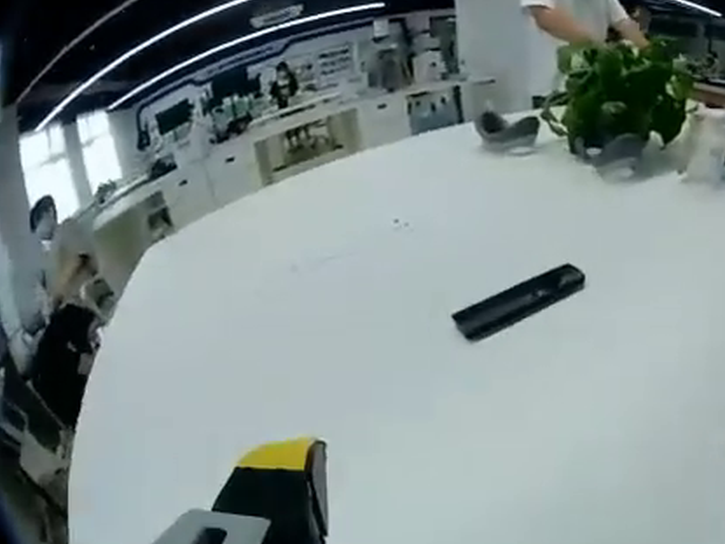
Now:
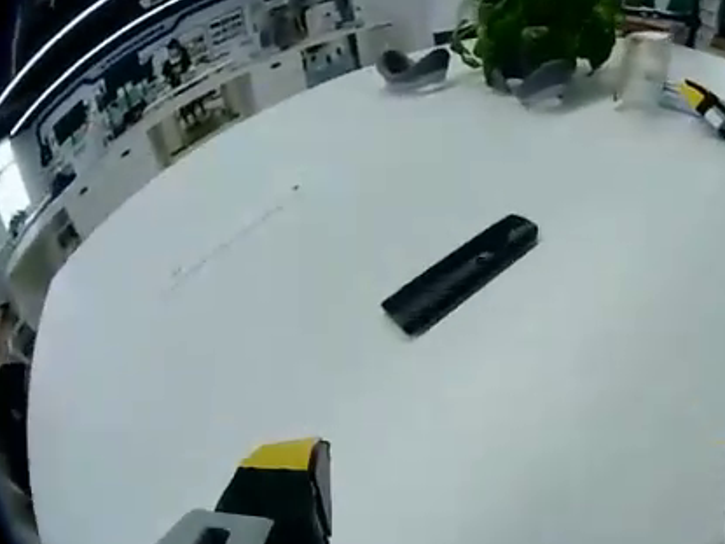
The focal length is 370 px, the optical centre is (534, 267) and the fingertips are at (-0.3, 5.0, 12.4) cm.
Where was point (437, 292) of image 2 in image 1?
[498, 312]
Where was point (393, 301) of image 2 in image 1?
[461, 314]
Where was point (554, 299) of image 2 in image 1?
[589, 330]
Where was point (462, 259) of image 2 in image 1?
[521, 292]
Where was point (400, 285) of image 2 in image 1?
[468, 305]
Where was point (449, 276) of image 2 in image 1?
[509, 303]
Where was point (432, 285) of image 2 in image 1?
[494, 307]
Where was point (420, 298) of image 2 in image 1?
[483, 314]
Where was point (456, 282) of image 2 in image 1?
[514, 308]
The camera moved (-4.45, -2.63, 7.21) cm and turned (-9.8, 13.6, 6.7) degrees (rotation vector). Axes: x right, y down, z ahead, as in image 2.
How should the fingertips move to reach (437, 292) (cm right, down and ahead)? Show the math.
In image 1: (498, 312)
Lens distortion: small
Corrected for the turn = (498, 312) rotated by (9.8, -13.6, -6.7) degrees = (408, 258)
Parallax in y = 258 − 292 = -34 px
Pixels from centre = 258 − 267 = -9 px
Depth = (focal length × move down − pixels from centre × move ahead) ÷ parallax = (370 × (-2.63) − (-9) × 7.21) ÷ (-34) = (-973.1 − (-64.89)) ÷ (-34) = -908.21 ÷ (-34) = 26.7 cm
Right of the camera = (x − centre x) × depth ÷ focal length = (437 − 534) × 26.7 ÷ 370 = -7.0 cm
Down from the camera = (y − centre y) × depth ÷ focal length = (292 − 267) × 26.7 ÷ 370 = 1.8 cm
Offset = (right, down, depth) − fingertips = (-7.0, 1.8, 26.7) − (-0.3, 5.0, 12.4) = (-6.7, -3.2, 14.3) cm
If I closed now, would that point be between the fingertips? no
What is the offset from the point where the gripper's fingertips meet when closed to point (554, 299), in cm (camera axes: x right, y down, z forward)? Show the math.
In image 1: (589, 330)
Lens distortion: small
Corrected for the turn = (589, 330) rotated by (9.8, -13.6, -6.7) degrees = (504, 264)
Parallax in x = 504 − 554 = -50 px
Pixels from centre = 504 − 534 = -30 px
Depth = (focal length × move right − pixels from centre × move ahead) ÷ parallax = (370 × (-4.45) − (-30) × 7.21) ÷ (-50) = (-1646.5 − (-216.3)) ÷ (-50) = -1430.2 ÷ (-50) = 28.6 cm
Right of the camera = (x − centre x) × depth ÷ focal length = (554 − 534) × 28.6 ÷ 370 = 1.5 cm
Down from the camera = (y − centre y) × depth ÷ focal length = (299 − 267) × 28.6 ÷ 370 = 2.5 cm
Offset = (right, down, depth) − fingertips = (1.5, 2.5, 28.6) − (-0.3, 5.0, 12.4) = (1.8, -2.5, 16.2) cm
If I closed now, would that point be between the fingertips? no
